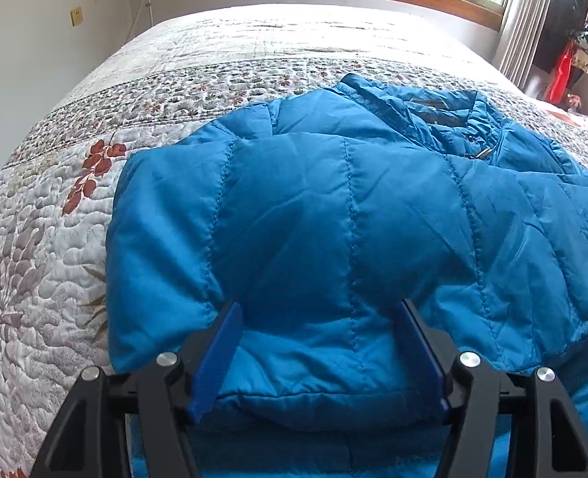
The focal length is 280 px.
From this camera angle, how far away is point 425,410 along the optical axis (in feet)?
0.28

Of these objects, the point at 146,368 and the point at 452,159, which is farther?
the point at 452,159

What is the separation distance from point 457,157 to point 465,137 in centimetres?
9.6

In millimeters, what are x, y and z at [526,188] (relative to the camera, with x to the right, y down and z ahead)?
(159, -35, 143)

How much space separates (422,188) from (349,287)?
0.07 meters

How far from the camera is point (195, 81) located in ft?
1.03

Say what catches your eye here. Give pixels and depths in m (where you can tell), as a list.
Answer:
- jacket (363,227): 0.123 m
- bed (32,282)

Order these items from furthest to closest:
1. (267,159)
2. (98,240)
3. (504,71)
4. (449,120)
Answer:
(504,71) → (449,120) → (98,240) → (267,159)

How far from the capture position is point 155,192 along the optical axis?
131mm

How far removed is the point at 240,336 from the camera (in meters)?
0.11

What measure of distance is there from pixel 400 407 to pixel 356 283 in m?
0.05

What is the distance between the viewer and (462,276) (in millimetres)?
115

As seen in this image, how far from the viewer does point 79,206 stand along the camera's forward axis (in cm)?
19.8

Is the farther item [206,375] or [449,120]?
[449,120]

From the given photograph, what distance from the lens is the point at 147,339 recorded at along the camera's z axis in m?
0.10

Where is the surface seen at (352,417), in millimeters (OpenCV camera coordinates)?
(20, 66, 88)

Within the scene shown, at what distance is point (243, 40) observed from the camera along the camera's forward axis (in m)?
0.44

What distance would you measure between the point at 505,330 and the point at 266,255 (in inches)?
4.58
